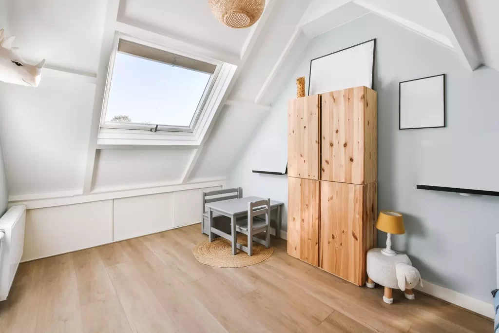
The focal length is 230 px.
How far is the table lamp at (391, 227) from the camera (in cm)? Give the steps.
Opposite edges: (386, 210), (395, 254)
Actual size: about 38.4 cm
Size in the image = sqrt((395 - 386)^2 + (254 - 210)^2) = 45 px
Distance from the camera = focal length * actual size / size in the image = 230 * 38.4 / 45 = 196.3 cm
